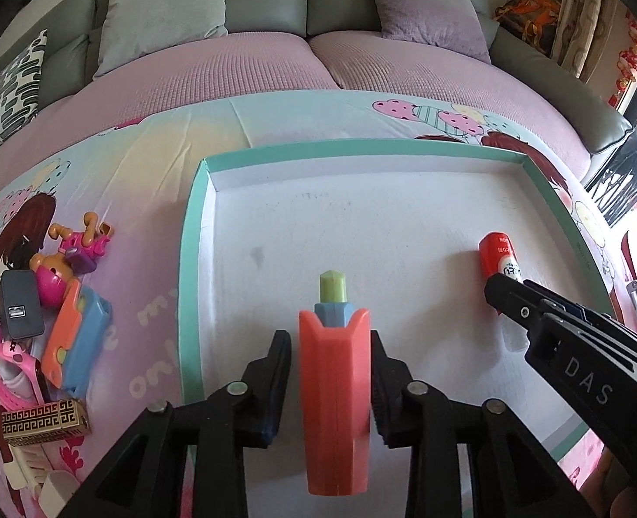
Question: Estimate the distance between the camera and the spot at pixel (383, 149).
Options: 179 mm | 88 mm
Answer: 179 mm

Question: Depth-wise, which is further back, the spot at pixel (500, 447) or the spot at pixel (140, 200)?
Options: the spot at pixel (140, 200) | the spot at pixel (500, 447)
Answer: the spot at pixel (140, 200)

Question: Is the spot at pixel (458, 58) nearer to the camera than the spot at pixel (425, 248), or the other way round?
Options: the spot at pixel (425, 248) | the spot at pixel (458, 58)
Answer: the spot at pixel (425, 248)

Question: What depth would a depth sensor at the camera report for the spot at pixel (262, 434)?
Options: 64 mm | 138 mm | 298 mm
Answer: 64 mm

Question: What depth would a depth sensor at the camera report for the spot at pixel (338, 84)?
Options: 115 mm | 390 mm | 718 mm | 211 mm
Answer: 390 mm

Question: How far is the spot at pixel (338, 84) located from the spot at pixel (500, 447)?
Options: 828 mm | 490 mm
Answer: 490 mm

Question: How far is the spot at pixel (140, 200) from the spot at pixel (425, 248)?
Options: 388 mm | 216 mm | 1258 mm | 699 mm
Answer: 216 mm

